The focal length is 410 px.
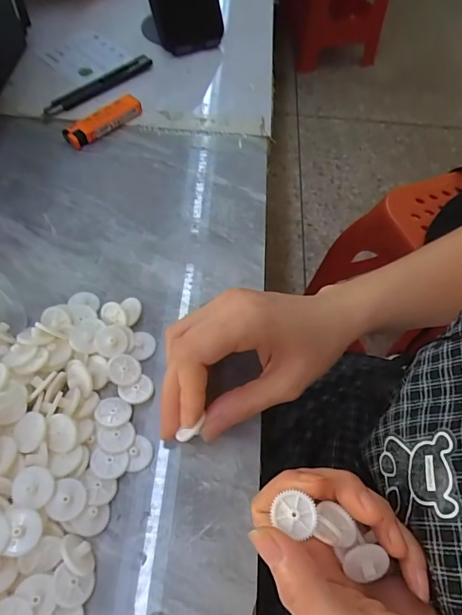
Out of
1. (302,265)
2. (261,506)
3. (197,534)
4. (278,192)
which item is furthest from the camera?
(278,192)

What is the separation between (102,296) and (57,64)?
0.330 m

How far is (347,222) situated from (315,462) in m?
1.181

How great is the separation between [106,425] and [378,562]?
166 millimetres

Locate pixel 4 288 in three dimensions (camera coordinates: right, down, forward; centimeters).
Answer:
(-15.5, -1.3, 28.1)

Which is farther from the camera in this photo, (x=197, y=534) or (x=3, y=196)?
(x=3, y=196)

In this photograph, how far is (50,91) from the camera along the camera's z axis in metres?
0.440

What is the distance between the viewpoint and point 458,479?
0.643 feet

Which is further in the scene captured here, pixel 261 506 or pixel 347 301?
pixel 347 301

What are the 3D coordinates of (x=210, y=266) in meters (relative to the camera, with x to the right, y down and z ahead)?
(-0.016, -0.033, 0.330)

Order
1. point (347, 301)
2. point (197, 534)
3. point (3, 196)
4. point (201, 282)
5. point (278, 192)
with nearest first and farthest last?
point (197, 534) → point (347, 301) → point (201, 282) → point (3, 196) → point (278, 192)

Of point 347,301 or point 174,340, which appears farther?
point 347,301

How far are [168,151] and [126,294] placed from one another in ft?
0.553

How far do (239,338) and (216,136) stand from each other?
268mm

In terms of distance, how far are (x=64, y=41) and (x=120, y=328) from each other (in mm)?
394

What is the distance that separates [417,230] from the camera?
75.4cm

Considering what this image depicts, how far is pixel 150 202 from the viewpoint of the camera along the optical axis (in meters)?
0.363

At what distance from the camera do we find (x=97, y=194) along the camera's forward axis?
0.365 metres

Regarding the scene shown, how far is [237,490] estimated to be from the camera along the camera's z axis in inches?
9.73

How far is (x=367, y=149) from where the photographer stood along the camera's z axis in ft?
5.448

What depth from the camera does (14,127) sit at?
41.1 cm

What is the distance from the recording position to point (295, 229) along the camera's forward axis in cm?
139.6

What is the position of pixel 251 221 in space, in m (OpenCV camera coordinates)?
(0.018, -0.075, 0.357)
